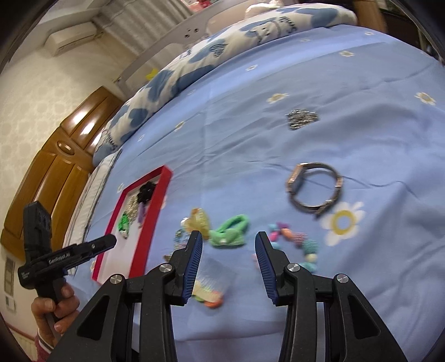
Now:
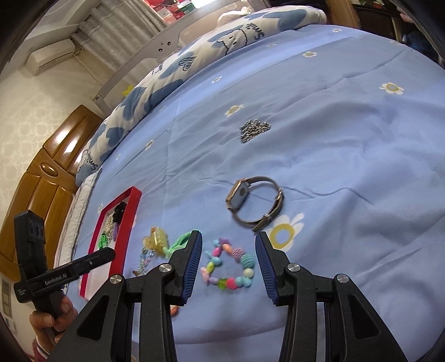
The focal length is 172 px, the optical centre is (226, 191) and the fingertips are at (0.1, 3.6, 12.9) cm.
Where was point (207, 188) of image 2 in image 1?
[257, 171]
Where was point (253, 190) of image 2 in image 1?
[309, 176]
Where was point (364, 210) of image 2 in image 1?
[413, 204]
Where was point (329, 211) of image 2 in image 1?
[385, 201]
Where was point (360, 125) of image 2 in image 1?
[402, 128]
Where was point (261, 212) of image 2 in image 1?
[322, 198]
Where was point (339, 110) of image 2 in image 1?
[384, 111]
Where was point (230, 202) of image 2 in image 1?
[292, 184]
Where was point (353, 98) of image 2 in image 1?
[395, 102]
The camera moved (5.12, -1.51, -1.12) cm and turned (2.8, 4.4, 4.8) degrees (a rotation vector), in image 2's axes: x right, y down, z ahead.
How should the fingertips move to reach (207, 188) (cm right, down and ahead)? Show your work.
Same point in image 1: (257, 171)
Lens distortion: small
Without the rotation = (257, 171) rotated by (-2.8, -4.4, -4.8) degrees = (242, 178)
Shift in x = 242 − 207 = 35 px
Pixels from centre = 242 − 226 = 16 px
Depth = (focal length × move right − pixels from centre × move ahead) ÷ shift = (172 × 5.12 − 16 × (-1.12)) ÷ 35 = (880.64 − (-17.92)) ÷ 35 = 898.56 ÷ 35 = 25.7 cm
Right of the camera = (x − centre x) × depth ÷ focal length = (207 − 226) × 25.7 ÷ 172 = -2.8 cm
Down from the camera = (y − centre y) × depth ÷ focal length = (188 − 191) × 25.7 ÷ 172 = -0.4 cm
From the fingertips = (right, down, depth) − fingertips = (-2.8, -0.4, 25.7) − (0.1, 3.6, 12.9) = (-2.9, -4.0, 12.8) cm
Between the fingers? no
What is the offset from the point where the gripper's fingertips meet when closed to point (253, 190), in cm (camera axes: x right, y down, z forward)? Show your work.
Same point in image 1: (309, 176)
Lens distortion: too large to triangulate
Depth by eye ≈ 20.7 cm
Right of the camera ≈ 3.4 cm
Down from the camera ≈ -0.1 cm
From the fingertips = (right, down, depth) − fingertips = (3.4, -0.1, 20.7) − (0.1, 3.6, 12.9) = (3.3, -3.7, 7.8) cm
Between the fingers? no
